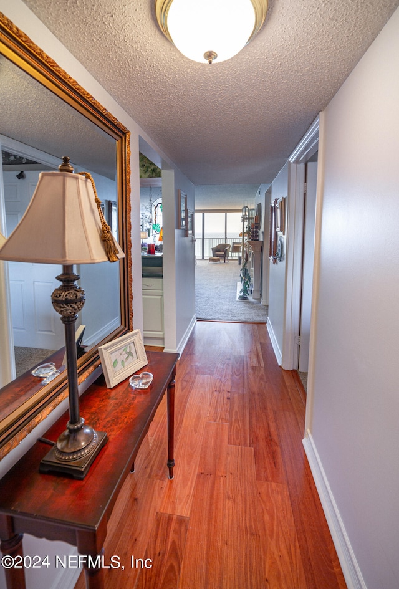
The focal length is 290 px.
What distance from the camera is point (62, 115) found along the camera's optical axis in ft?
3.72

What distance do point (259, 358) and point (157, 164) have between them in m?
2.32

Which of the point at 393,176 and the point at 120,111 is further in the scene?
the point at 120,111

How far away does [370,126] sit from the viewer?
1095mm

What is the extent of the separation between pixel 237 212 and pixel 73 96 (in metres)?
12.0

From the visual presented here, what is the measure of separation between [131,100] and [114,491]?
1741 mm

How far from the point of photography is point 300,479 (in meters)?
1.64

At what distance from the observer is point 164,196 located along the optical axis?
3.04 m

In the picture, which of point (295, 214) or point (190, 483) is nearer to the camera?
point (190, 483)

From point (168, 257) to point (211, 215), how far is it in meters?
12.2

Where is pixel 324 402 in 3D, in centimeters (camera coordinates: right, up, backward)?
(70, -60, -159)

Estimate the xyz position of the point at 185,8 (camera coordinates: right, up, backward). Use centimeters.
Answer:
(-4, 86, -86)

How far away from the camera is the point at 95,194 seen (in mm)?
839

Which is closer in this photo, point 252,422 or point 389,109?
point 389,109

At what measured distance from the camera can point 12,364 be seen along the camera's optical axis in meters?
0.94

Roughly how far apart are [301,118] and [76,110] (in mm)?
1322

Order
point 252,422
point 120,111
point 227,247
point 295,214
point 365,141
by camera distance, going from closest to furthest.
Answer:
1. point 365,141
2. point 120,111
3. point 252,422
4. point 295,214
5. point 227,247

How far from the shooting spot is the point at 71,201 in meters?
0.74

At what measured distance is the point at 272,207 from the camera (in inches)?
150

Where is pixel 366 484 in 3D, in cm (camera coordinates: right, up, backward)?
(61, -70, -105)

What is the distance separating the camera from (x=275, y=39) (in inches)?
41.6

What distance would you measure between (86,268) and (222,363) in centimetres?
214

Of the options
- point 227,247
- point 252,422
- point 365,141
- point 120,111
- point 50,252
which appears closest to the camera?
point 50,252
